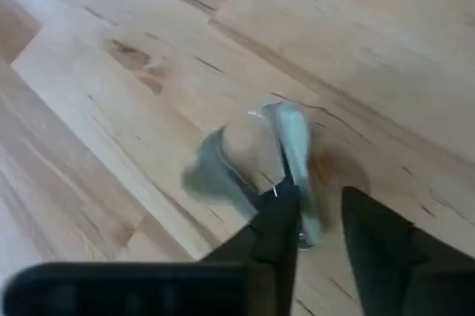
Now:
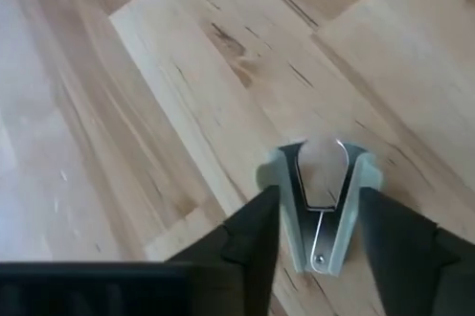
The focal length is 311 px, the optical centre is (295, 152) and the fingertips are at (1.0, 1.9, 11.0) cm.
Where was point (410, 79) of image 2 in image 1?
[316, 34]
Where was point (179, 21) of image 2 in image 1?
[80, 48]
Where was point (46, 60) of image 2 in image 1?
out of view
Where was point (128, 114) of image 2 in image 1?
[50, 156]
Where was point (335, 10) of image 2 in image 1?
out of view
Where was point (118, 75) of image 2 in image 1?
[32, 120]
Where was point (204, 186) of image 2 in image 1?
[138, 206]
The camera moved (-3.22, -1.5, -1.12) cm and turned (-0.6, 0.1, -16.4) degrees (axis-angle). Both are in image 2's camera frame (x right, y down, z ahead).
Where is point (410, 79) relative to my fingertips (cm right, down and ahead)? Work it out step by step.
Same point in image 1: (316, 34)
Lens distortion: small
Corrected for the turn = (316, 34) rotated by (0.6, -0.1, 16.4) degrees = (349, 41)
Parallax in x = 349 - 410 = -61 px
Pixels from centre = 349 - 295 = 54 px
Depth = (focal length * move right - pixels from centre * move ahead) / parallax = (311 * (-3.22) - 54 * (-1.12)) / (-61) = (-1001.42 - (-60.48)) / (-61) = -940.94 / (-61) = 15.4 cm
Right of the camera = (x - centre x) * depth / focal length = (410 - 295) * 15.4 / 311 = 5.7 cm
Down from the camera = (y - centre y) * depth / focal length = (79 - 152) * 15.4 / 311 = -3.6 cm
From the fingertips = (right, down, depth) - fingertips = (5.7, -3.6, 15.4) - (1.0, 1.9, 11.0) = (4.7, -5.5, 4.4) cm
Between the fingers? no
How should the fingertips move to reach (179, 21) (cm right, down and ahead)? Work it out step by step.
Same point in image 1: (80, 48)
Lens distortion: small
Corrected for the turn = (80, 48) rotated by (0.6, -0.1, 16.4) degrees = (117, -13)
Parallax in x = 117 - 179 = -62 px
Pixels from centre = 117 - 295 = -178 px
Depth = (focal length * move right - pixels from centre * move ahead) / parallax = (311 * (-3.22) - (-178) * (-1.12)) / (-62) = (-1001.42 - 199.36) / (-62) = -1200.78 / (-62) = 19.4 cm
Right of the camera = (x - centre x) * depth / focal length = (179 - 295) * 19.4 / 311 = -7.2 cm
Down from the camera = (y - centre y) * depth / focal length = (21 - 152) * 19.4 / 311 = -8.2 cm
From the fingertips = (right, down, depth) - fingertips = (-7.2, -8.2, 19.4) - (1.0, 1.9, 11.0) = (-8.2, -10.1, 8.4) cm
Between the fingers? no
